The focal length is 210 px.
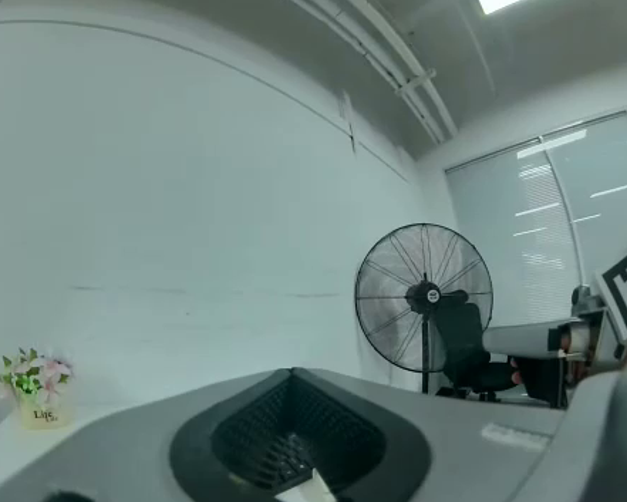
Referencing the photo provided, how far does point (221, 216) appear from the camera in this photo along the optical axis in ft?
2.209

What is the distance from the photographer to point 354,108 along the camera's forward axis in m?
1.674

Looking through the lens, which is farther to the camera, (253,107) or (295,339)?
(253,107)

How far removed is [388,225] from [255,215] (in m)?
1.049

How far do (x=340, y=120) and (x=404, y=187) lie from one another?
88.6cm

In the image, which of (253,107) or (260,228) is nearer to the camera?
(260,228)

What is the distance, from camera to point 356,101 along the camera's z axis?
1756 millimetres

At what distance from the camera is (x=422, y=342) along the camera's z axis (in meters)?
1.079

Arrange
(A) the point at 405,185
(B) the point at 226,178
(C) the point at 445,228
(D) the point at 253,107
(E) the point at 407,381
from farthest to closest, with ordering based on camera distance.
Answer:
(A) the point at 405,185, (E) the point at 407,381, (C) the point at 445,228, (D) the point at 253,107, (B) the point at 226,178

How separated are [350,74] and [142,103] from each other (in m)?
2.078

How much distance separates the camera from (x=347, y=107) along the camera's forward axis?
1.519 m

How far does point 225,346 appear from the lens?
1.915 feet

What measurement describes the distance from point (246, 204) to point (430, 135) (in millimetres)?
2301

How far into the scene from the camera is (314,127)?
3.855 feet

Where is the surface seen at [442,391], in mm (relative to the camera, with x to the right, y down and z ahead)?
(1235, 1255, 1632)

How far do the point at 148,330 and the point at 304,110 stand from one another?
1319 millimetres

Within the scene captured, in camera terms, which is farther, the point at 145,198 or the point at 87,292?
the point at 145,198

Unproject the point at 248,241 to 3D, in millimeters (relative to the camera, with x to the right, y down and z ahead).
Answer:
(-226, -37, 724)

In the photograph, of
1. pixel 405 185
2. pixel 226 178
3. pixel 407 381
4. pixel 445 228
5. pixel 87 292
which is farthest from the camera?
pixel 405 185

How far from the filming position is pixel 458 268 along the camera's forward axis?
3.553 ft

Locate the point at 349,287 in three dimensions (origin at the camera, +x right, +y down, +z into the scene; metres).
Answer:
(0.178, 0.181, 1.055)

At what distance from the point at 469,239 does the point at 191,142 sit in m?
2.357

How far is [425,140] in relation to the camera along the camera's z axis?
92.76 inches
